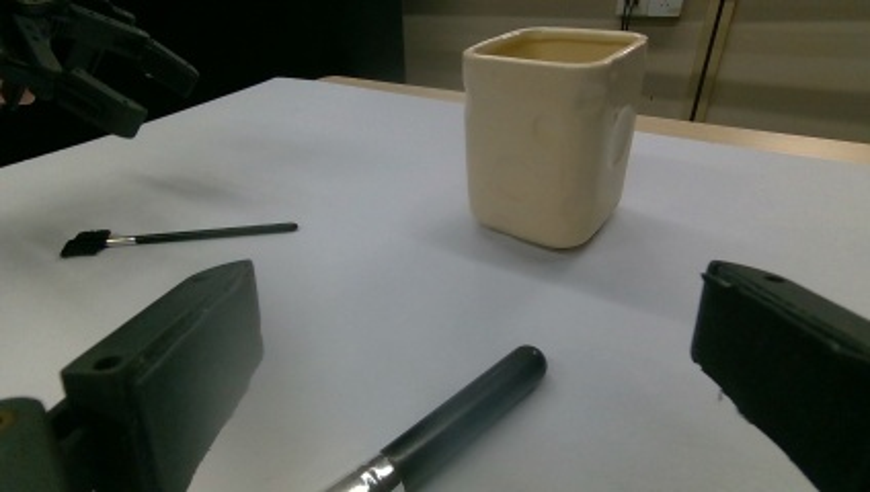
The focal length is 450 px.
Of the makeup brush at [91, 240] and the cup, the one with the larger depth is the makeup brush.
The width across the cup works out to 9.5 centimetres.
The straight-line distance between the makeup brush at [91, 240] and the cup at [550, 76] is 32.7 centimetres.
